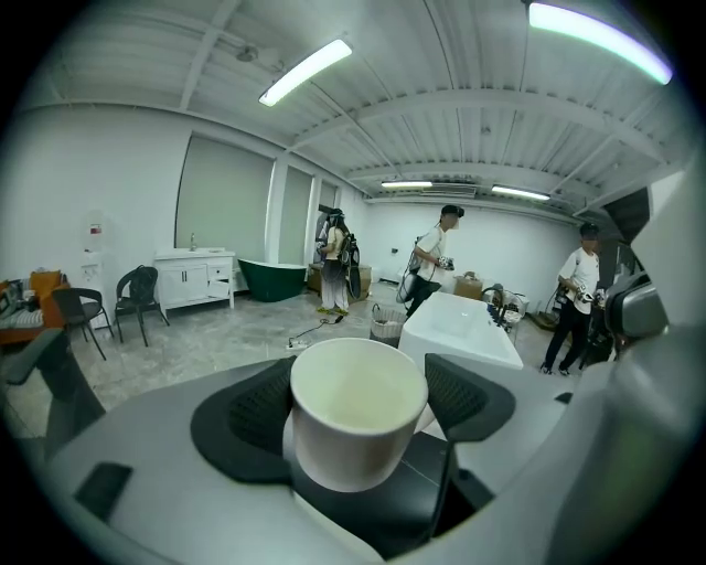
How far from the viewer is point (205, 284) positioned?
1702mm

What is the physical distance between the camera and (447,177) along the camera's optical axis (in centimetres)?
321.0

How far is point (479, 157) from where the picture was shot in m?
2.13

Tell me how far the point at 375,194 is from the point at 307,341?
15.940 feet

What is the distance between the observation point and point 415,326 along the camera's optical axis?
1066mm

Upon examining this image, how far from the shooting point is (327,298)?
232.3 cm

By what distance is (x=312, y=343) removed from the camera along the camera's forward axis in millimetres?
1651

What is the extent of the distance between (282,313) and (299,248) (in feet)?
6.14

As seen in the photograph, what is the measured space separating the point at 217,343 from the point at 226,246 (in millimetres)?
1729

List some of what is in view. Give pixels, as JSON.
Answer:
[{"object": "white cup", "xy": [356, 411]}]

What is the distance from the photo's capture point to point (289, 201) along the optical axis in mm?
3126

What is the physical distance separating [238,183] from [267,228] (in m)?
0.95

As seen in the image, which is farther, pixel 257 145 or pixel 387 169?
pixel 387 169

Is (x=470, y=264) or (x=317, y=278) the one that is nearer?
(x=317, y=278)

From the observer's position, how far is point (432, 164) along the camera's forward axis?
276.2 cm

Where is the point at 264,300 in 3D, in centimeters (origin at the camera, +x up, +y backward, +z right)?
(-35.0, -247.5, -147.7)

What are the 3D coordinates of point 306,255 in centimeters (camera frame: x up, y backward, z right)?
(55.1, -378.3, -116.5)

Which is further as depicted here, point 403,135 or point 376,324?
point 403,135
